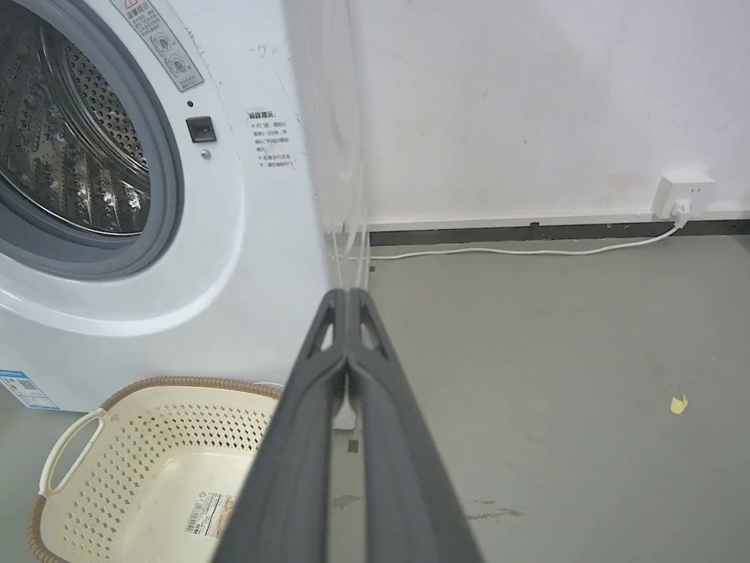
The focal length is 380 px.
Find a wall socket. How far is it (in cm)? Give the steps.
Pixel: (685, 186)
Edge pixels: (655, 196), (713, 196)
Size in the image = 713 − 655 = 58 px
Real size ≈ 11.6 cm
Depth = focal length × real size ÷ size in the image = 380 × 11.6 ÷ 58 = 76.0 cm
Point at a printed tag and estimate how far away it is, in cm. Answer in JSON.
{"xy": [212, 505], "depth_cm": 53.4}
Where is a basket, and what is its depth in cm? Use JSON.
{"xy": [137, 507], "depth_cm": 54.0}
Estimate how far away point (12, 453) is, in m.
0.644
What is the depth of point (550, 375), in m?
0.648
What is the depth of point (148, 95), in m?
0.328
